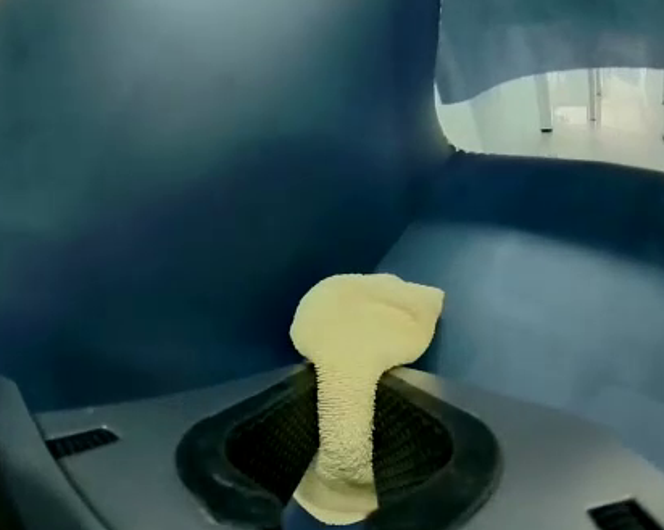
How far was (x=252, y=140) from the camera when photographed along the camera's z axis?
130 millimetres

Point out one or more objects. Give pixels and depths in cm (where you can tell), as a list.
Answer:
- yellow cloth (363, 331): 10.6 cm
- seat (597, 298)

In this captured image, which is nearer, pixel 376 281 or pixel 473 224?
pixel 376 281

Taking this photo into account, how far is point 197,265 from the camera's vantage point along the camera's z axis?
132 millimetres

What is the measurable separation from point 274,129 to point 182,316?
12.6cm

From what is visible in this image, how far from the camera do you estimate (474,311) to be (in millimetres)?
136

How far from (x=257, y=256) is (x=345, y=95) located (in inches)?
5.07

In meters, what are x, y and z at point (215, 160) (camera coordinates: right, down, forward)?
(-0.067, -0.058, 0.123)

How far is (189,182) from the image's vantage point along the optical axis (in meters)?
0.12

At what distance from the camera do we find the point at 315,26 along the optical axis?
124 mm

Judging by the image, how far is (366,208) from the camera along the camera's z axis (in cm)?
18.5

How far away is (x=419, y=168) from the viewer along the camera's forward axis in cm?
20.7

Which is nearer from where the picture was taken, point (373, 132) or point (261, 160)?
point (261, 160)

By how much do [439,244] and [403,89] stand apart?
0.449ft

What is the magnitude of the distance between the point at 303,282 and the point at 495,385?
0.13 metres

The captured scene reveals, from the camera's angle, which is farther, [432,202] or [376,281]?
[432,202]

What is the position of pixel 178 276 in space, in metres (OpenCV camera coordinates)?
(-0.087, 0.008, 0.127)

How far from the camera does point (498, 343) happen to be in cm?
11.7
